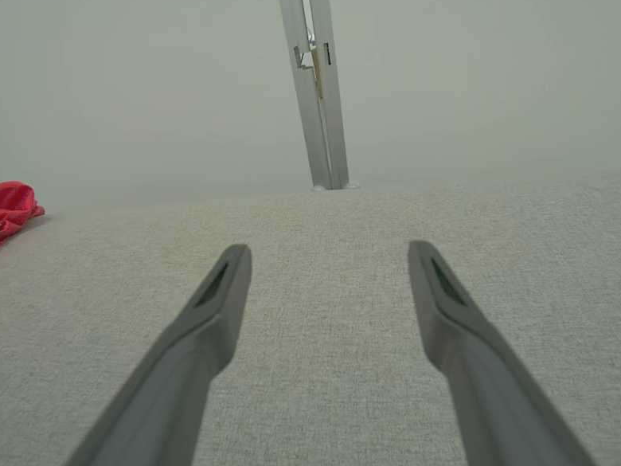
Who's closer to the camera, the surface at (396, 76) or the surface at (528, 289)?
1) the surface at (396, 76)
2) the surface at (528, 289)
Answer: 2
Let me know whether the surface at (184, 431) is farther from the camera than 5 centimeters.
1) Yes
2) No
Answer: 1
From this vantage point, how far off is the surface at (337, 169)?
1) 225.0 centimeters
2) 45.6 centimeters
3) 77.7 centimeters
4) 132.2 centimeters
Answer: 3
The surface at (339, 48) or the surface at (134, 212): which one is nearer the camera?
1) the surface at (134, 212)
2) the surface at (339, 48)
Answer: 1
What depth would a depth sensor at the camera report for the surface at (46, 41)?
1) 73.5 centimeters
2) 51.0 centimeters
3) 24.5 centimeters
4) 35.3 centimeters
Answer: 1
